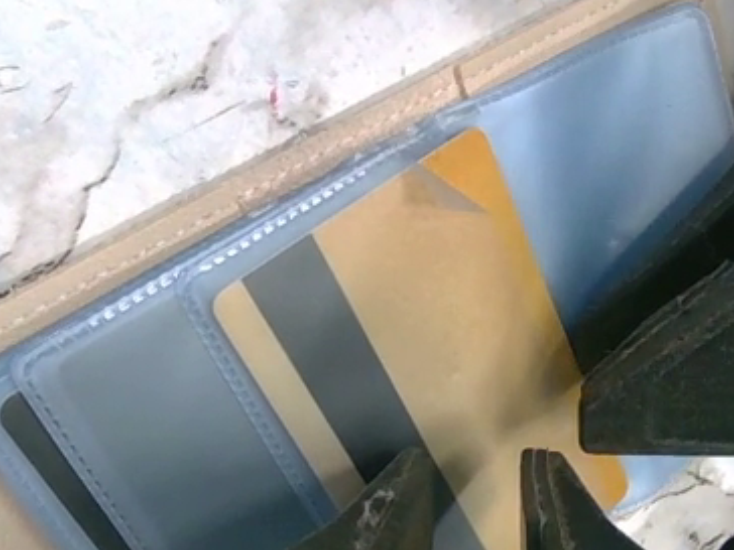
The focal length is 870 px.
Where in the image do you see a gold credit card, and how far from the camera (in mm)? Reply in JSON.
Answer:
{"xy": [444, 311], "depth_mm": 150}

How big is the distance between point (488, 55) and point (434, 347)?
5.1 centimetres

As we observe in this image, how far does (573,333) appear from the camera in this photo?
0.16 metres

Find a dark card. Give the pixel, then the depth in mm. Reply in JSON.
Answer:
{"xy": [69, 500], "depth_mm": 131}

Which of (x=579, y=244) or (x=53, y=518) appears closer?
(x=53, y=518)

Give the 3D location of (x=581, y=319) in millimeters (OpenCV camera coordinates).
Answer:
(41, 8, 164)

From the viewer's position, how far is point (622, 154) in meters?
0.16

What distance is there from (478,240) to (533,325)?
20mm

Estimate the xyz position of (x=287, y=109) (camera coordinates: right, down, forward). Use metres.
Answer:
(-0.011, -0.025, 0.140)

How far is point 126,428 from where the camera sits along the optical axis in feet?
0.43

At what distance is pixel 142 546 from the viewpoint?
0.14 m

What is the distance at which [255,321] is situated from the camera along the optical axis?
0.445ft

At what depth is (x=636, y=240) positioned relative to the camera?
0.17 meters

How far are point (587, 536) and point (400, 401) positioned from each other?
5.7 centimetres

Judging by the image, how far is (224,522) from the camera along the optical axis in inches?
5.44

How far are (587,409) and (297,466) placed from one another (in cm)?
4.9

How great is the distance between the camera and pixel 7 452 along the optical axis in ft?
0.42

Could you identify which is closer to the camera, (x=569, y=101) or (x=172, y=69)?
(x=172, y=69)

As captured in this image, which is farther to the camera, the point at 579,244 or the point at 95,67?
the point at 579,244
